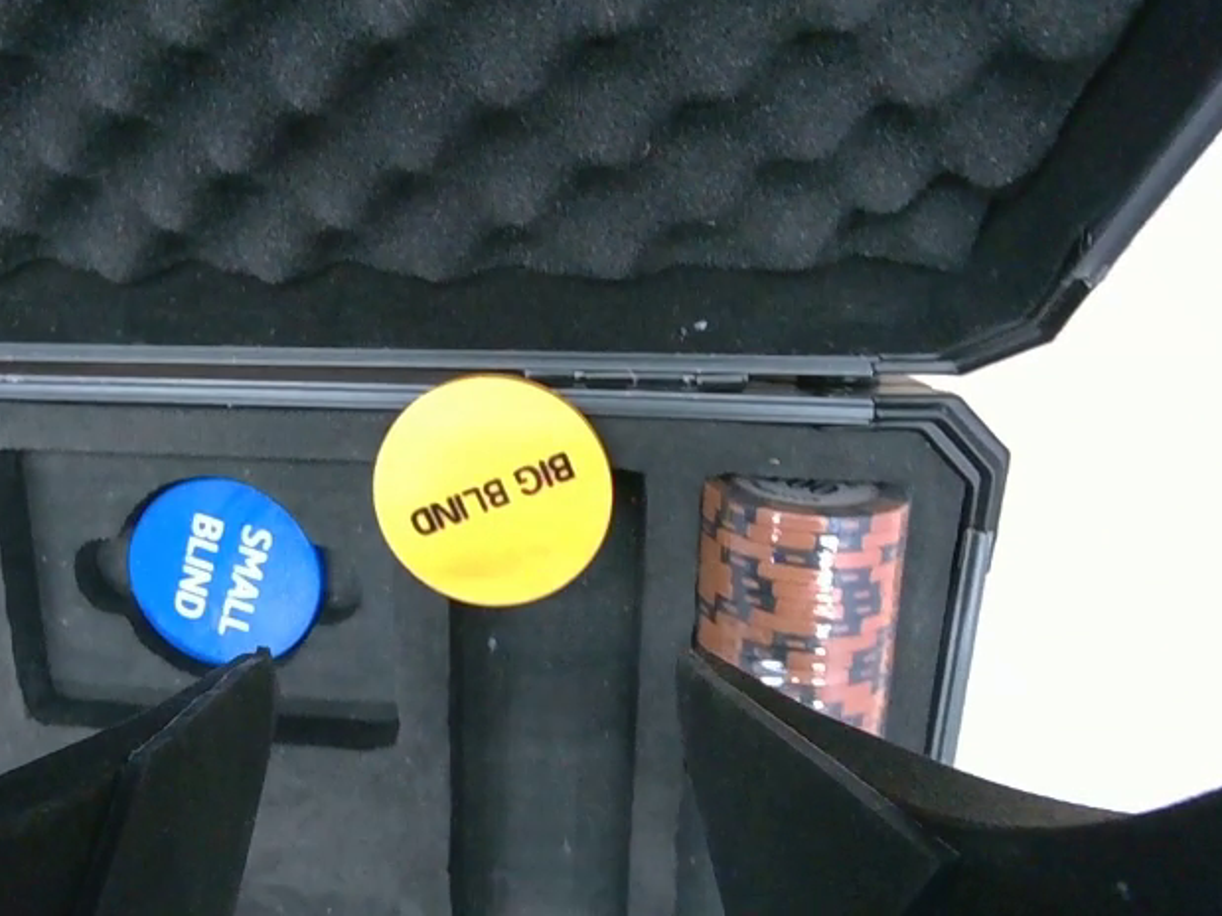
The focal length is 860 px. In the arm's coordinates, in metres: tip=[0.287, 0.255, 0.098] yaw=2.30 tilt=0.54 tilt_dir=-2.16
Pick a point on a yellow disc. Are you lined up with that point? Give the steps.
Yellow disc: pixel (494, 476)
Going straight down, the gripper lands at: (498, 596)
Error right in the picture ~ -0.001 m
Error up in the picture ~ 0.026 m
Picture right, in the arm's axes = (cos(yaw), sin(yaw)) = (cos(2.30), sin(2.30)) = (-0.666, 0.746)
Picture up, in the arm's axes = (-sin(yaw), cos(yaw)) = (-0.746, -0.666)
Move = error right * picture right + error up * picture up = -0.001 * (-0.666, 0.746) + 0.026 * (-0.746, -0.666) = (-0.019, -0.018) m
New position = tip + move = (0.287, 0.255) + (-0.019, -0.018) = (0.268, 0.237) m
Distance to move = sqrt((-0.019)**2 + (-0.018)**2) = 0.026 m
Lined up (within 0.02 m)? 0.026 >= 0.02, so no
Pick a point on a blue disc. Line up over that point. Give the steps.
Blue disc: pixel (226, 569)
Going straight down, the gripper lands at: (498, 596)
Error right in the picture ~ -0.068 m
Error up in the picture ~ -0.005 m, after correcting for the viewing angle (in raw pixels, the point is above the landing spot)
Picture right, in the arm's axes = (cos(yaw), sin(yaw)) = (cos(2.30), sin(2.30)) = (-0.666, 0.746)
Picture up, in the arm's axes = (-sin(yaw), cos(yaw)) = (-0.746, -0.666)
Move = error right * picture right + error up * picture up = -0.068 * (-0.666, 0.746) + (-0.005) * (-0.746, -0.666) = (0.049, -0.047) m
New position = tip + move = (0.287, 0.255) + (0.049, -0.047) = (0.336, 0.208) m
Distance to move = sqrt(0.049**2 + (-0.047)**2) = 0.068 m
Lined up before the move (within 0.02 m)? 0.068 >= 0.02, so no
